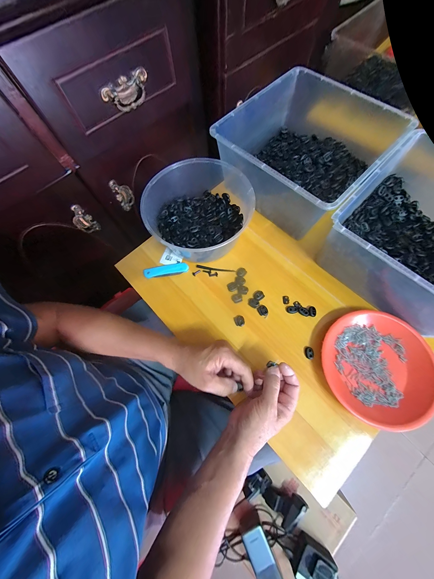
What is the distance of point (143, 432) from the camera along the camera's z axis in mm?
326

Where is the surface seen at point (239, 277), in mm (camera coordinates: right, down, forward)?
(49, -25, 450)

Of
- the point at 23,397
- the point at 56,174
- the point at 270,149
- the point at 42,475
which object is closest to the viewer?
the point at 42,475

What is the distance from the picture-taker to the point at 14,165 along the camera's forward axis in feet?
1.092

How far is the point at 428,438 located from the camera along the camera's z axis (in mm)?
777

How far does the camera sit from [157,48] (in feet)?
1.129

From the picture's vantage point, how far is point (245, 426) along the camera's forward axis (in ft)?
0.929

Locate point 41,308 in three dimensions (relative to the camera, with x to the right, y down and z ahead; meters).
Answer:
(-0.280, 0.031, 0.325)

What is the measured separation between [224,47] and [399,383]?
707 mm

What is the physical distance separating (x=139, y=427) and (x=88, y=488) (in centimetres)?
11.8

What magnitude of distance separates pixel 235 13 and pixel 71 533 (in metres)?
0.734

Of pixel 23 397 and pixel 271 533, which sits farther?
pixel 271 533

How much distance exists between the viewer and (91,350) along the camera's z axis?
13.70 inches

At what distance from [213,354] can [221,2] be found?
57.5 centimetres

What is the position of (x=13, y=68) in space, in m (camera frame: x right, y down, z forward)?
(-0.263, -0.286, 0.263)

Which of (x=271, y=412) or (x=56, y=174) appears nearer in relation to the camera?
(x=271, y=412)

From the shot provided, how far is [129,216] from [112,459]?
53.2 cm

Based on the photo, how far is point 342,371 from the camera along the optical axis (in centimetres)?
38.1

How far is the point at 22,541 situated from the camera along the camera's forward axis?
0.477 feet

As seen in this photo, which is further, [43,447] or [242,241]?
[242,241]

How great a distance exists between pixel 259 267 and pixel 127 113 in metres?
0.388

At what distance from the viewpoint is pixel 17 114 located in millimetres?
306

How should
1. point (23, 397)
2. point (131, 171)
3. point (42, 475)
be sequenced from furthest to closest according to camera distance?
point (131, 171)
point (23, 397)
point (42, 475)
